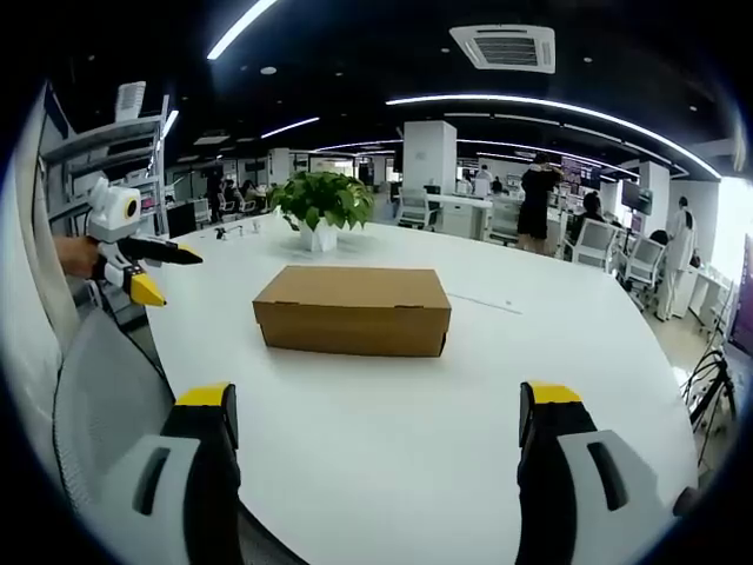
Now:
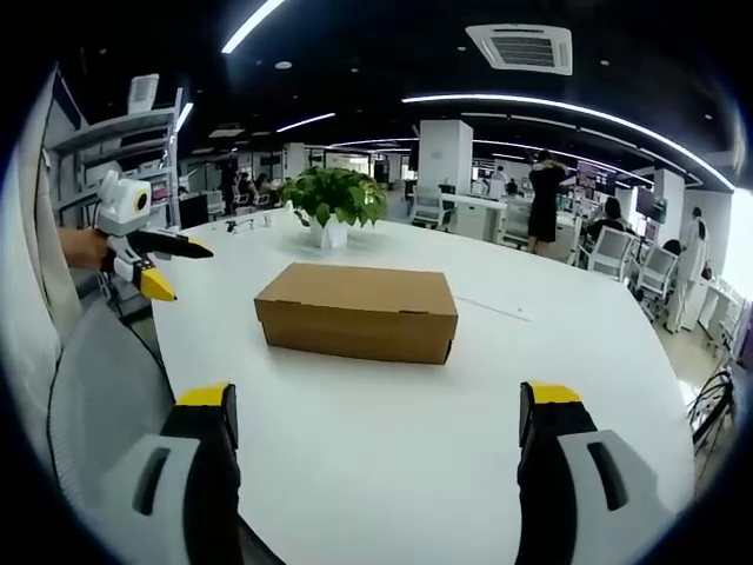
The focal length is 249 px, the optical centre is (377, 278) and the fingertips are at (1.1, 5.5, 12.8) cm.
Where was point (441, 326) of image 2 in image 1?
[435, 320]
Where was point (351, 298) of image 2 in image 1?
[346, 296]
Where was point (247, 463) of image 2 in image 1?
[246, 463]
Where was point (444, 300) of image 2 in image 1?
[436, 295]
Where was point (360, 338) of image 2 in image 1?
[357, 335]
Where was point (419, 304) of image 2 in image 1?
[413, 299]
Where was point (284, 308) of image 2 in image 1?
[282, 309]
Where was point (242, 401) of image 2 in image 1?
[242, 402]
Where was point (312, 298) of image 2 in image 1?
[309, 298]
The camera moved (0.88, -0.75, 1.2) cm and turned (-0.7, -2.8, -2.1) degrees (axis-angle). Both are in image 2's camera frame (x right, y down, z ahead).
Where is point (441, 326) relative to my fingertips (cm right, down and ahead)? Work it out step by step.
Same point in image 1: (435, 320)
Lens distortion: small
Corrected for the turn = (435, 320) rotated by (0.7, 2.8, 2.1) degrees = (446, 320)
Shift in y = 320 - 326 = -6 px, too small to triangulate
Estimated depth ≈ 32.6 cm
Right of the camera ≈ 8.7 cm
Down from the camera ≈ 6.6 cm
From the fingertips = (right, down, depth) - fingertips = (8.7, 6.6, 32.6) - (1.1, 5.5, 12.8) = (7.6, 1.1, 19.8) cm
Between the fingers? no
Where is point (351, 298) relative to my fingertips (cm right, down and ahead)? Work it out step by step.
Same point in image 1: (346, 296)
Lens distortion: small
Corrected for the turn = (346, 296) rotated by (0.7, 2.8, 2.1) degrees = (358, 292)
Shift in x = 358 - 351 = 7 px, too small to triangulate
Estimated depth ≈ 35.8 cm
Right of the camera = (x - centre x) · depth / focal length = (351 - 377) · 35.8 / 249 = -3.7 cm
Down from the camera = (y - centre y) · depth / focal length = (298 - 278) · 35.8 / 249 = 2.9 cm
From the fingertips = (right, down, depth) - fingertips = (-3.7, 2.9, 35.8) - (1.1, 5.5, 12.8) = (-4.8, -2.6, 23.0) cm
Between the fingers? no
